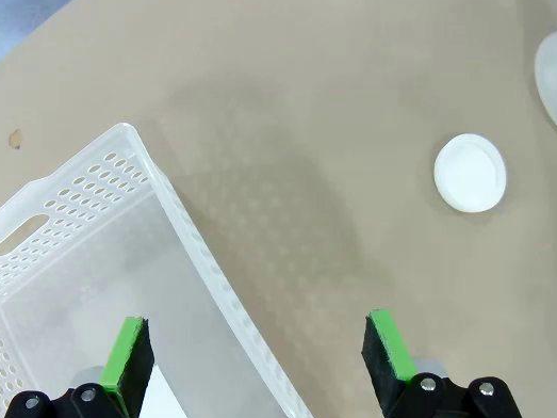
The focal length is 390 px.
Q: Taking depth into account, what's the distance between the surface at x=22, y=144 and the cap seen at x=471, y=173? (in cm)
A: 35.2
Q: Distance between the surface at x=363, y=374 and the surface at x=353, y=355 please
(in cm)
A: 1.6
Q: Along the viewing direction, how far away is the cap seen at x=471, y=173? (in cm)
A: 24.6
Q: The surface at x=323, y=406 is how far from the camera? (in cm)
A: 23.6
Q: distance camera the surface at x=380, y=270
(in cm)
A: 24.7
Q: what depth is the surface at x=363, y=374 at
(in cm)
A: 23.8
